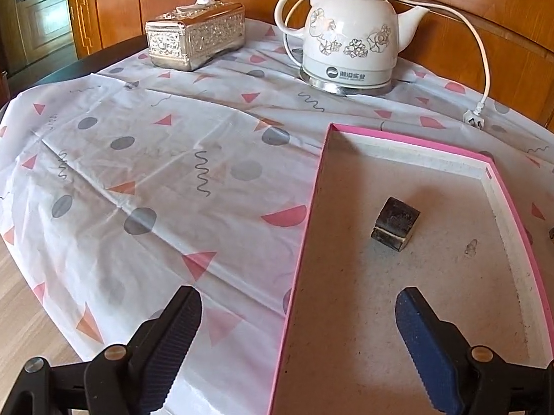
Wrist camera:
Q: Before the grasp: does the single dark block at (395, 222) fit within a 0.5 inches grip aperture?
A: no
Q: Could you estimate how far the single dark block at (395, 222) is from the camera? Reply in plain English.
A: It's about 8.1 inches away.
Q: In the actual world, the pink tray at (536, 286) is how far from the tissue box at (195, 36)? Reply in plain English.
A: Looks like 22.2 inches.
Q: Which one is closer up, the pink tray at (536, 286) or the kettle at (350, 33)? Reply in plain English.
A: The pink tray is the nearer one.
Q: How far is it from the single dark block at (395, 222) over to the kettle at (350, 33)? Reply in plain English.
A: Roughly 11.5 inches.
